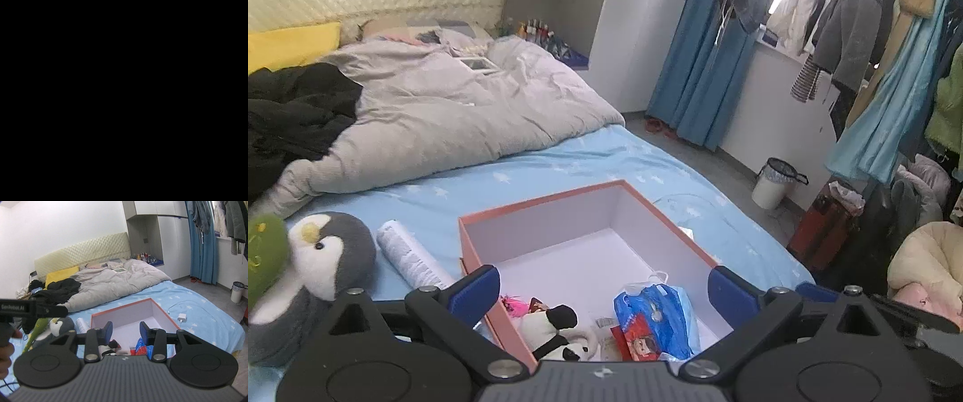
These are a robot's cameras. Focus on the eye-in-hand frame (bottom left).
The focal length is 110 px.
From the viewpoint of this photo, the white charger near (x=182, y=319) is 1.7 feet away.
From the viewpoint, the spot at pixel (x=127, y=238) is farther than the spot at pixel (x=168, y=296) by approximately 3.8 feet.
The picture puts the spot at pixel (x=176, y=225) at a depth of 5.3 feet.
The segment joining the spot at pixel (x=168, y=296) and the white charger near (x=182, y=319) has a length of 0.8 feet.
From the viewpoint of this photo, the spot at pixel (x=62, y=269) is 5.8 feet away.
The distance separating the spot at pixel (x=62, y=269) and the spot at pixel (x=187, y=257) is roughly 7.8 feet.
The depth of the spot at pixel (x=117, y=209) is 5.6 feet.
Measured point to point, the spot at pixel (x=176, y=225) and the spot at pixel (x=189, y=217) are 1.4 feet apart.
